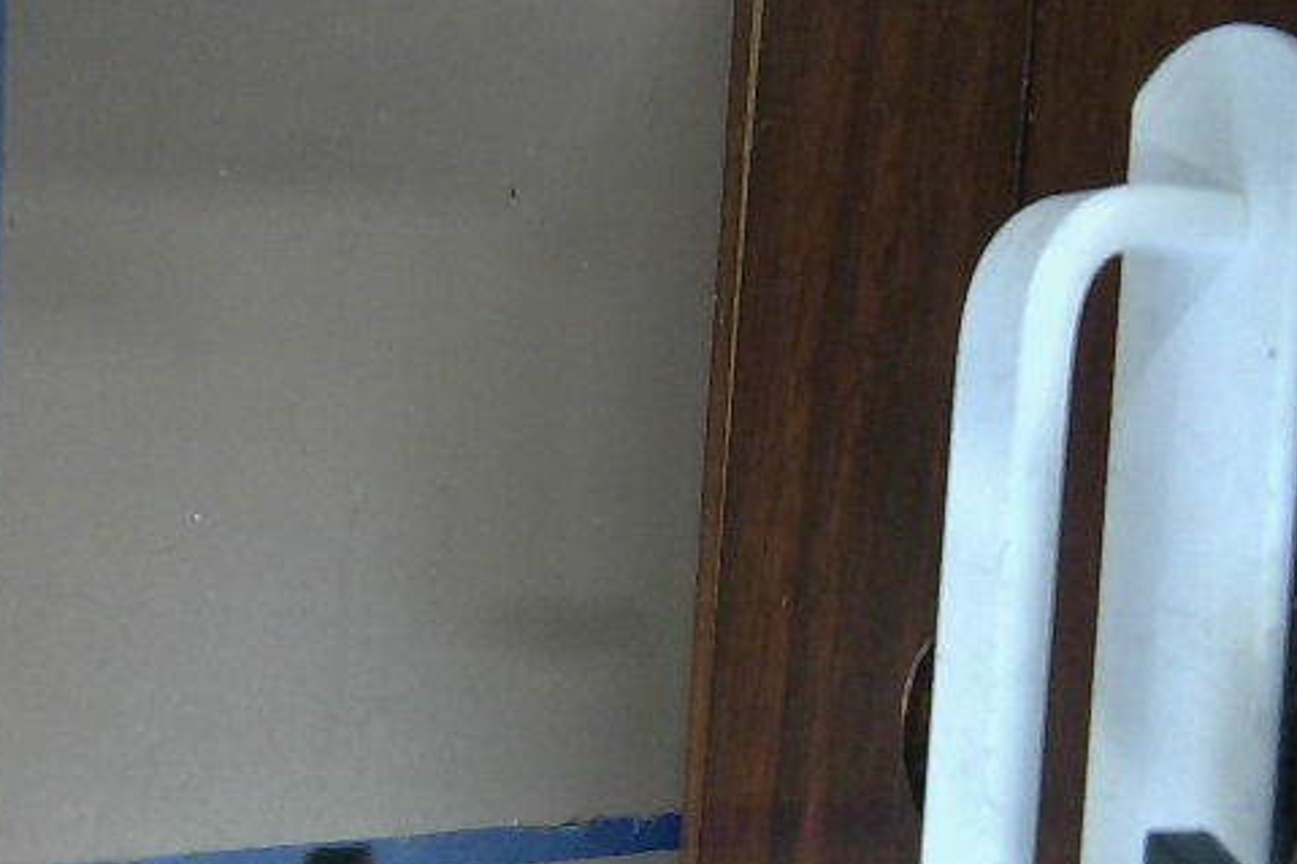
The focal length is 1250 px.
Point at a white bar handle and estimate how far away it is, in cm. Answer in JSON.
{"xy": [1208, 228], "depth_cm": 14.6}
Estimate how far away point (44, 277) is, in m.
0.251
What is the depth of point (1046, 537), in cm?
14.0
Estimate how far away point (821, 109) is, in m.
0.260
